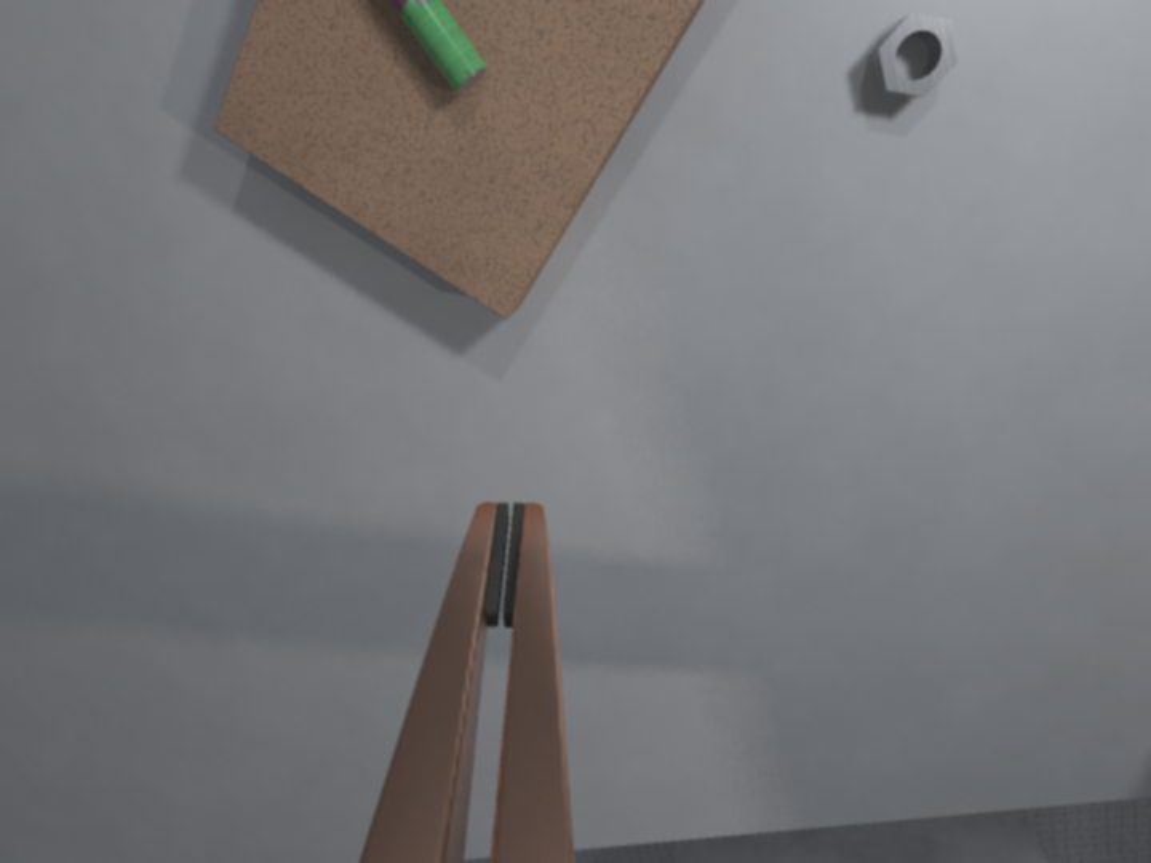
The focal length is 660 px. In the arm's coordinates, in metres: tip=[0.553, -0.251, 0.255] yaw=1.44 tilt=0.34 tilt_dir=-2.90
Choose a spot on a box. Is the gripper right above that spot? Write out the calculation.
Box: pixel (438, 144)
Where the gripper would land: (616, 268)
Offset right in the picture ≈ -0.089 m
Offset up in the picture ≈ 0.064 m
Picture right, in the arm's axes = (cos(yaw), sin(yaw)) = (cos(1.44), sin(1.44)) = (0.130, 0.991)
Picture up, in the arm's axes = (-sin(yaw), cos(yaw)) = (-0.991, 0.130)
Move = offset right × picture right + offset up × picture up = -0.089 × (0.130, 0.991) + 0.064 × (-0.991, 0.130) = (-0.075, -0.080) m
New position = tip + move = (0.553, -0.251) + (-0.075, -0.080) = (0.478, -0.331) m
Length of the move = √((-0.075)² + (-0.080)²) = 0.110 m
Lined up (within 0.02 m)? 0.110 ≥ 0.02, so no
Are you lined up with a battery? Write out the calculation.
Battery: pixel (443, 42)
Where the gripper would land: (616, 268)
Offset right in the picture ≈ -0.078 m
Offset up in the picture ≈ 0.106 m
Picture right, in the arm's axes = (cos(yaw), sin(yaw)) = (cos(1.44), sin(1.44)) = (0.130, 0.991)
Picture up, in the arm's axes = (-sin(yaw), cos(yaw)) = (-0.991, 0.130)
Move = offset right × picture right + offset up × picture up = -0.078 × (0.130, 0.991) + 0.106 × (-0.991, 0.130) = (-0.115, -0.064) m
New position = tip + move = (0.553, -0.251) + (-0.115, -0.064) = (0.438, -0.315) m
Length of the move = √((-0.115)² + (-0.064)²) = 0.132 m
Lined up (within 0.02 m)? 0.132 ≥ 0.02, so no
